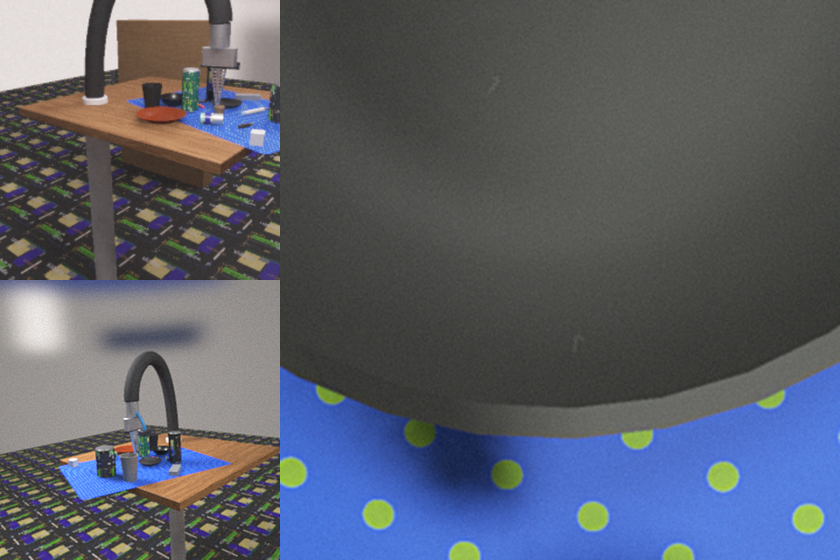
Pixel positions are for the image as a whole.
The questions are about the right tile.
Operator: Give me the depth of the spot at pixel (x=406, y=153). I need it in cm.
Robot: 12 centimeters.
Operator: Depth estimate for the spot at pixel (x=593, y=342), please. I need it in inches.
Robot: 5 inches.
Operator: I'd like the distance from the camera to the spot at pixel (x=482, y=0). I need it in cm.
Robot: 12 centimeters.
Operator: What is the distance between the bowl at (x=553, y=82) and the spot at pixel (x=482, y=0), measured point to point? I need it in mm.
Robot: 11 millimeters.
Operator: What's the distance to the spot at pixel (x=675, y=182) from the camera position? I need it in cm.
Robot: 12 centimeters.
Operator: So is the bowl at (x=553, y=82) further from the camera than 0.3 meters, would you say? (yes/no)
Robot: No.
